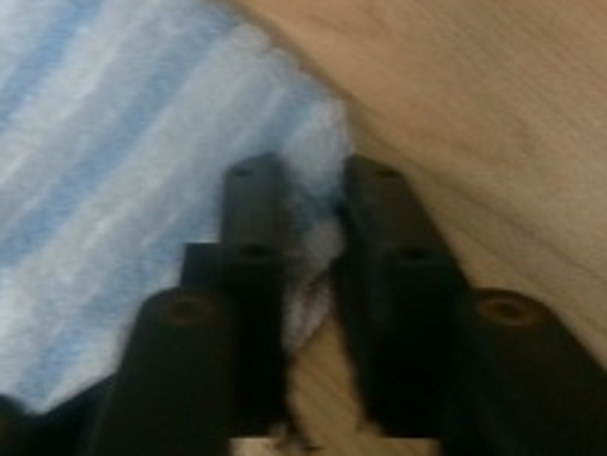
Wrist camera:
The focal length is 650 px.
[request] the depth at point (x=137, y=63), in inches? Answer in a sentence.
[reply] The distance from the camera to point (x=137, y=63) is 3.7 in.
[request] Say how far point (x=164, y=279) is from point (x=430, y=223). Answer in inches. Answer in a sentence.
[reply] Point (x=164, y=279) and point (x=430, y=223) are 1.6 in apart.
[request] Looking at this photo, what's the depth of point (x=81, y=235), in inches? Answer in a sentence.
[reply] Relative to the camera, point (x=81, y=235) sits at a depth of 3.8 in.
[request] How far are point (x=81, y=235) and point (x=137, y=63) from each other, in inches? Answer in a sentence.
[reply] Going straight from point (x=81, y=235) to point (x=137, y=63) covers 1.1 in.
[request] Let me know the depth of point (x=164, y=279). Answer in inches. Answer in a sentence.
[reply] Along the camera's viewing axis, point (x=164, y=279) is 3.8 in out.
